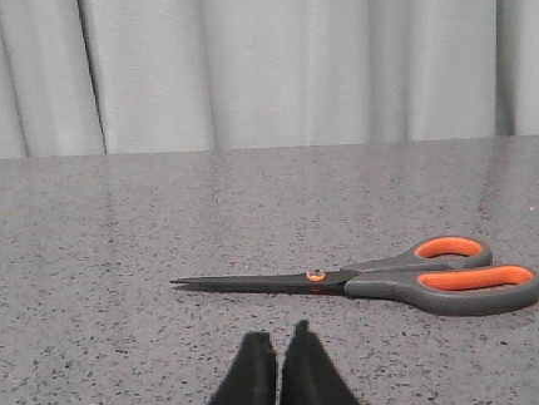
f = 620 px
Is the scissors left or right of the robot hand?
Answer:
Confirmed: right.
distance from camera to the scissors?
Answer:
33.5cm, roughly.
